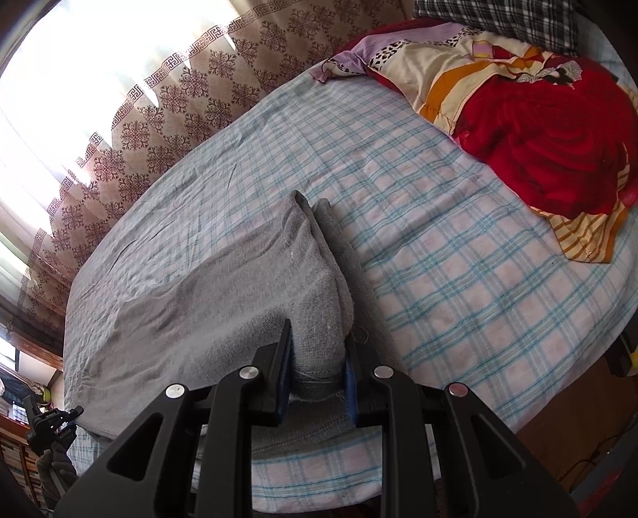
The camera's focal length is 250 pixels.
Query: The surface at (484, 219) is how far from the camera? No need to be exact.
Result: About 7 inches
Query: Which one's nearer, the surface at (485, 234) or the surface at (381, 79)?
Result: The surface at (485, 234)
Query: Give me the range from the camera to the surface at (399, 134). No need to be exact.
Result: About 11 inches
